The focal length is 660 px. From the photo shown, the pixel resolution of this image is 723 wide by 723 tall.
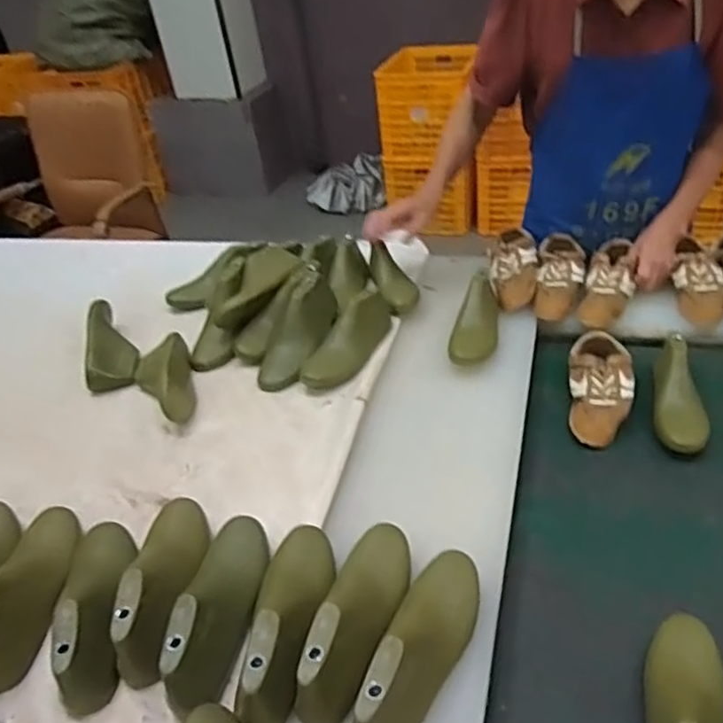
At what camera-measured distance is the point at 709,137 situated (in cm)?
116.7

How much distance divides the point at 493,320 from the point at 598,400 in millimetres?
244

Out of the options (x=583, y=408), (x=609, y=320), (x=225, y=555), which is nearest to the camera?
(x=225, y=555)

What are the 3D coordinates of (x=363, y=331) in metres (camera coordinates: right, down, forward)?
(0.006, -0.047, 1.122)

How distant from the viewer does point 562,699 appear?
64.0 cm

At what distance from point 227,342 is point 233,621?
0.575 metres

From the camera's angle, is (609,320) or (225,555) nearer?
(225,555)

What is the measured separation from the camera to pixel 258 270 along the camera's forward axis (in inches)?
47.95

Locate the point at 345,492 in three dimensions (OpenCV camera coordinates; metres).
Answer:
(-0.020, 0.171, 0.841)

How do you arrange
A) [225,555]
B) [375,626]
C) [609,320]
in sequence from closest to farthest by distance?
[375,626], [225,555], [609,320]

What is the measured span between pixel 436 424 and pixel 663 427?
329 millimetres

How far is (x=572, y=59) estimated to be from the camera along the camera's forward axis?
111.6cm

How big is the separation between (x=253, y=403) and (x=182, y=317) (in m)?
0.363

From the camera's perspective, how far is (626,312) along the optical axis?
1.147 metres

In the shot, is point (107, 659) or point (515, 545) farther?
point (515, 545)

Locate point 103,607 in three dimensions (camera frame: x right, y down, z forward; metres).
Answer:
(-0.273, 0.263, 0.703)

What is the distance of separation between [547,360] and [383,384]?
315 mm

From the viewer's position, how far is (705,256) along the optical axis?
1152mm

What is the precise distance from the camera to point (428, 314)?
117.4 centimetres

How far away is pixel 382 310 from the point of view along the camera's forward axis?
3.832ft

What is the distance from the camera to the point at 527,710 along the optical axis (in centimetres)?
63.4

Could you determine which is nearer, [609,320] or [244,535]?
[244,535]

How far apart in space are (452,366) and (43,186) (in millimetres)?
2128
